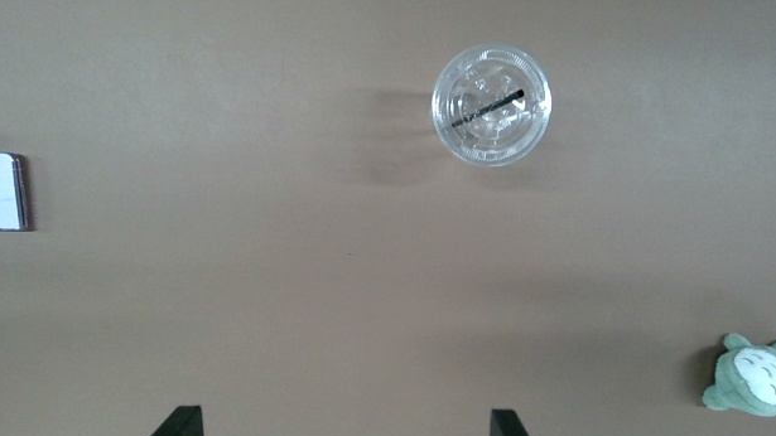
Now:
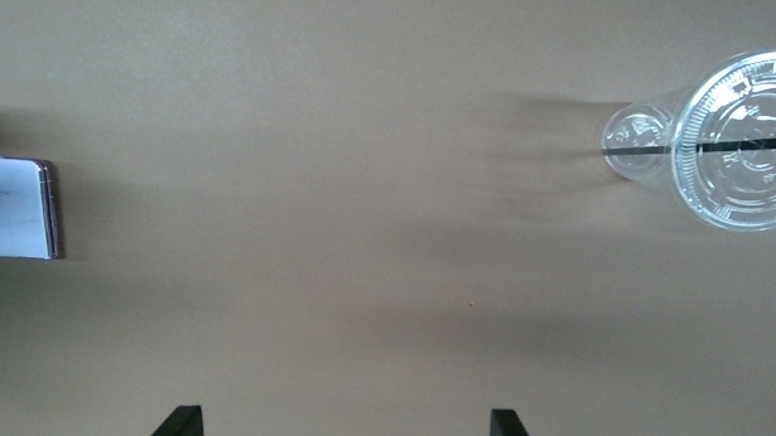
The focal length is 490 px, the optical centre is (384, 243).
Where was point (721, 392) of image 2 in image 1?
[554, 317]
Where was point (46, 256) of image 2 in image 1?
[17, 227]
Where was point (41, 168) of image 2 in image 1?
[13, 159]
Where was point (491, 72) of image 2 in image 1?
[349, 74]
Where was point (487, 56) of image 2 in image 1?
[345, 62]
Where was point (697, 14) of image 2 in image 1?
[495, 26]
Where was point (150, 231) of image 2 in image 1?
[99, 206]
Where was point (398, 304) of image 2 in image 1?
[293, 255]
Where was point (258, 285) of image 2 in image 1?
[184, 245]
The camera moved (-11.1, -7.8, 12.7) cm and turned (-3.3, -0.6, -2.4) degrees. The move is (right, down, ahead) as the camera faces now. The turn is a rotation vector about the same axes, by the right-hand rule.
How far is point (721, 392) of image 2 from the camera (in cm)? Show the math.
Same point in image 1: (554, 317)
Lens distortion: small
Corrected for the turn = (554, 317) rotated by (3.3, 0.6, 2.4) degrees = (556, 296)
Parallax in x = 556 - 721 = -165 px
Pixels from centre = 556 - 384 = 172 px
Depth = (focal length * move right - pixels from centre * move ahead) / parallax = (490 * (-11.1) - 172 * 12.7) / (-165) = (-5439 - 2184.4) / (-165) = -7623.4 / (-165) = 46.2 cm
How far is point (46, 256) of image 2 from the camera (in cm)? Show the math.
Same point in image 1: (17, 227)
Lens distortion: small
Corrected for the turn = (17, 227) rotated by (3.3, 0.6, 2.4) degrees = (25, 184)
Parallax in y = 184 - 256 = -72 px
Pixels from centre = 184 - 243 = -59 px
Depth = (focal length * move down - pixels from centre * move ahead) / parallax = (490 * (-7.8) - (-59) * 12.7) / (-72) = (-3822 - (-749.3)) / (-72) = -3072.7 / (-72) = 42.7 cm
